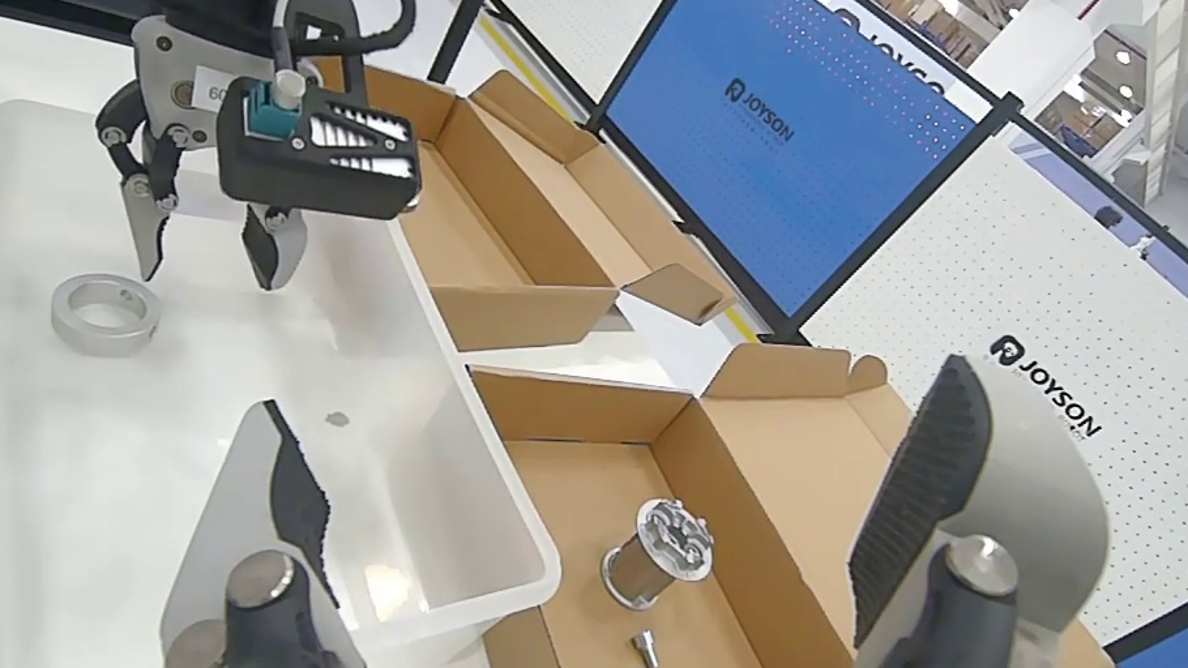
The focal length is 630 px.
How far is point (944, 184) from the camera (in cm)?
213.6
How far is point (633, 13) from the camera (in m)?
3.48
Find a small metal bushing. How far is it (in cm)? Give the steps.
Position in the image: (671, 548)
Opposite edges: (625, 607), (692, 516)
Span in the image = √((692 - 625)² + (607 - 516)²) = 113 px
Actual span ≈ 6.8 cm
Distance from the camera = focal length · actual span / span in the image = 630 · 6.8 / 113 = 37.9 cm
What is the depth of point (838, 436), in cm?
51.5
